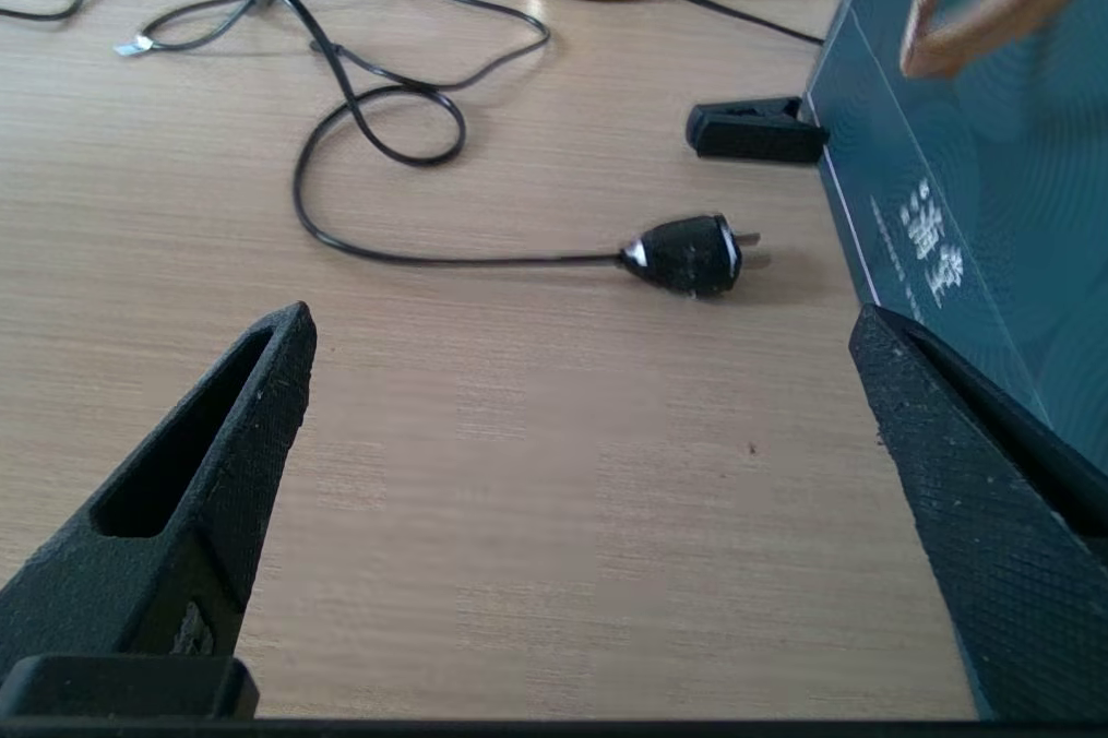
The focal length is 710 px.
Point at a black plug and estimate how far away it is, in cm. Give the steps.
Pixel: (683, 256)
Endpoints: (650, 230), (737, 276)
Span in pixels = √((737 − 650)² + (276 − 230)²) = 98 px
Physical span ≈ 3.8 cm
Depth = focal length × physical span / span in pixels = 710 × 3.8 / 98 = 27.5 cm
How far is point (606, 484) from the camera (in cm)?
22.5
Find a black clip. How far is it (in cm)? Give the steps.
Pixel: (737, 130)
Endpoints: (687, 130), (826, 130)
Span in pixels = 826 − 687 = 139 px
Physical span ≈ 6.7 cm
Depth = focal length × physical span / span in pixels = 710 × 6.7 / 139 = 34.2 cm
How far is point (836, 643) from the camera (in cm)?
19.4
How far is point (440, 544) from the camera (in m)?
0.21
